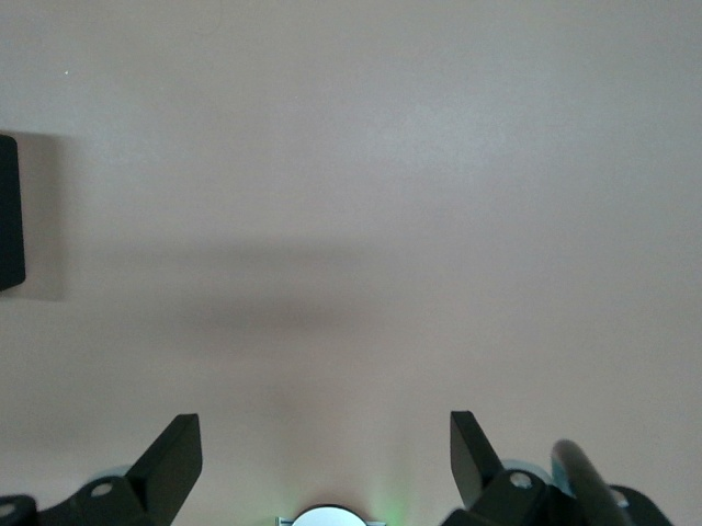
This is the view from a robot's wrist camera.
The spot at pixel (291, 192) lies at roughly 618 mm from the camera.
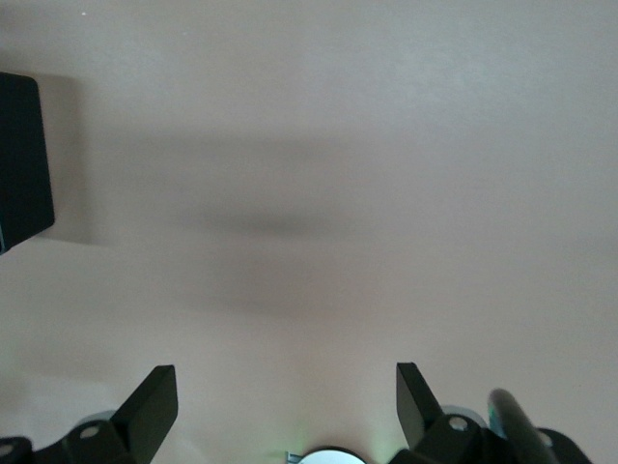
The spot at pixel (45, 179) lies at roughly 555 mm from the camera.
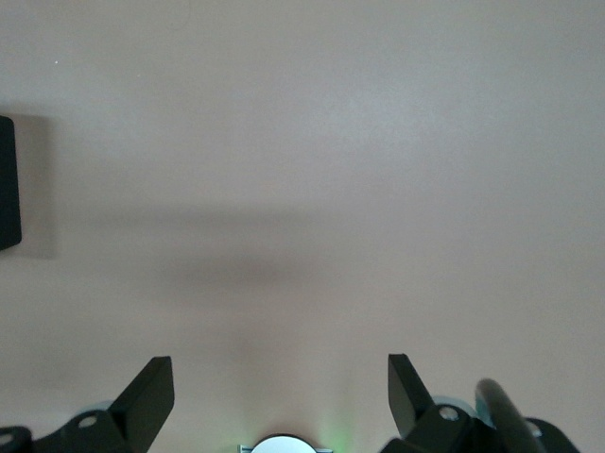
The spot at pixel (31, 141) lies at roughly 626 mm from the camera.
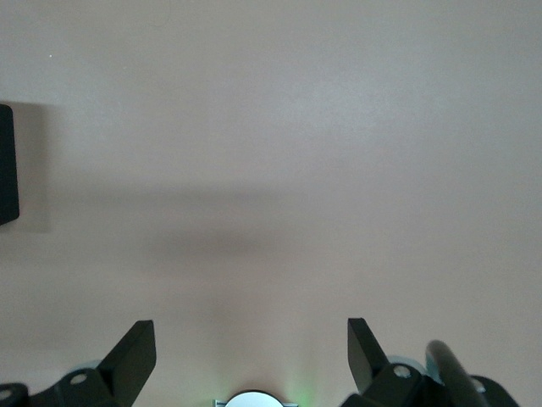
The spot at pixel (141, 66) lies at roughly 595 mm from the camera.
